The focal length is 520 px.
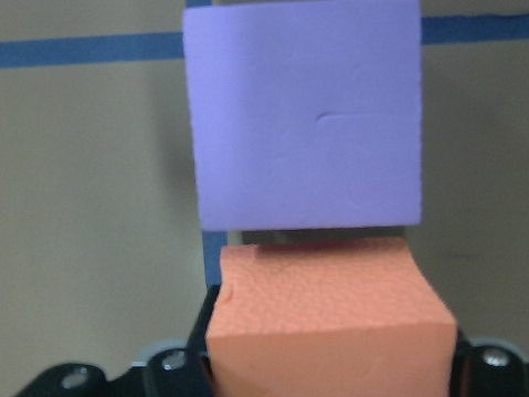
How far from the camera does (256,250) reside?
14.9 cm

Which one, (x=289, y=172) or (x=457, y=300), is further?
(x=457, y=300)

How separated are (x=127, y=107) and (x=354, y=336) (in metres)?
0.132

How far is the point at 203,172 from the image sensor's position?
0.459ft

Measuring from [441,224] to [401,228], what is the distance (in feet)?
0.051

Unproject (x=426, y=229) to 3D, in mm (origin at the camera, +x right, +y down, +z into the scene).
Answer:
(64, 12, 202)

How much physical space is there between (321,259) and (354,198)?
1.9cm

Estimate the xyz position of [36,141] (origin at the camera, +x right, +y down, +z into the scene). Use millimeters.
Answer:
(-91, -23, 208)

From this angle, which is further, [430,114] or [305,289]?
[430,114]

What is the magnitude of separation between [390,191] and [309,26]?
0.048m

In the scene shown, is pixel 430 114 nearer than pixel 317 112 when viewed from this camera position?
No

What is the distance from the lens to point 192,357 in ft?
0.362

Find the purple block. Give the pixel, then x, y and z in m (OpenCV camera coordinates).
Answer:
(307,125), at (0.011, -0.019, 0.135)

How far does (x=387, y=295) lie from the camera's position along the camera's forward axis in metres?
0.126

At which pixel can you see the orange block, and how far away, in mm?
(329,352), 116 mm

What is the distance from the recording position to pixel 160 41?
0.196 m

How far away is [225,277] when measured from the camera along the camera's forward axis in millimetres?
139

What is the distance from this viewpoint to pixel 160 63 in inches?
7.79

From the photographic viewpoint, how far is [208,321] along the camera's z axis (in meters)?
0.125
